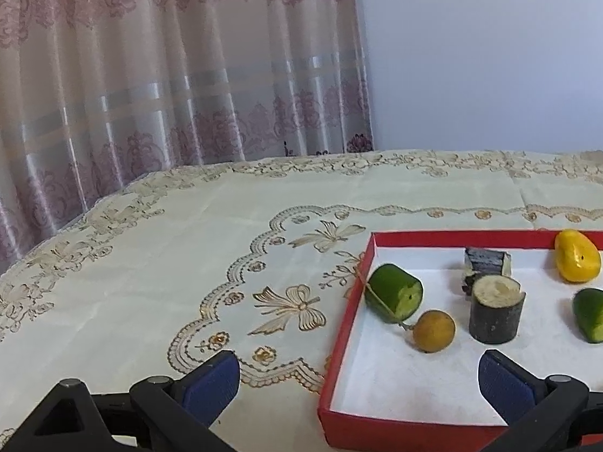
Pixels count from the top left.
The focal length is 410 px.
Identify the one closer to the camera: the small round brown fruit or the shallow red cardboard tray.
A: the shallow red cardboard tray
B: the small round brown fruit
B
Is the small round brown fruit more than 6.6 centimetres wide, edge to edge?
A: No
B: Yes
A
